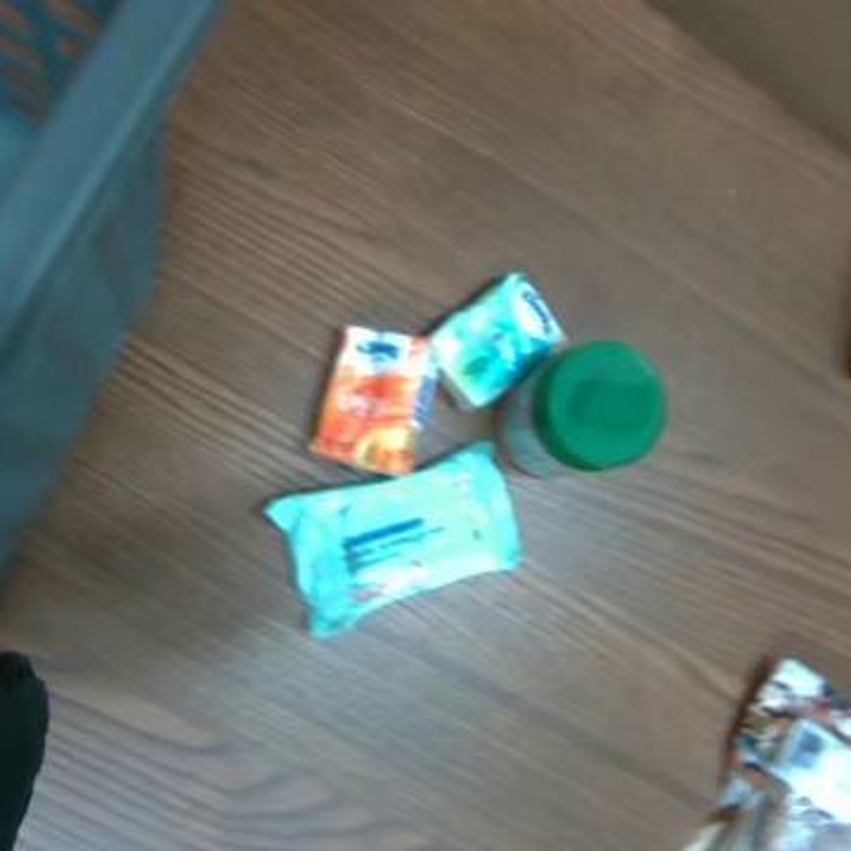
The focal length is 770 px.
Must the end effector translate rightward to align with the packet at pixel (395, 535)?
[A] No
[B] Yes
[A]
Should the hand be moved left or right to match up with the green-lidded container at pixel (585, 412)?
[A] left
[B] right
[B]
how far till the fingertips are even with the green-lidded container
[A] 51.6 cm
[B] 27.6 cm
[B]
After a 10 cm push forward along its pointing axis, is the end effector still shy of the packet at pixel (395, 535)?
[A] Yes
[B] No
[A]
